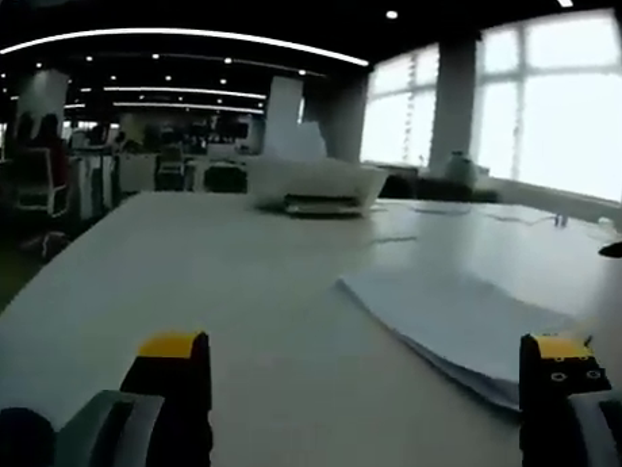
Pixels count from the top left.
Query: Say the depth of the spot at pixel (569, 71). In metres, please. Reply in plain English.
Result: Approximately 1.43 meters.
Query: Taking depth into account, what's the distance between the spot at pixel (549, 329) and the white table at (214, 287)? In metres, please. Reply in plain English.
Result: Best guess: 0.41 meters.
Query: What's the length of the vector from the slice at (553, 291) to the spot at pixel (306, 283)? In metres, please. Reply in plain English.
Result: I can't see the slice here.
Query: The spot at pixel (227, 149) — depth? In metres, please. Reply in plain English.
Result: Estimated at 3.73 meters.
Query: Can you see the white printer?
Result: Yes
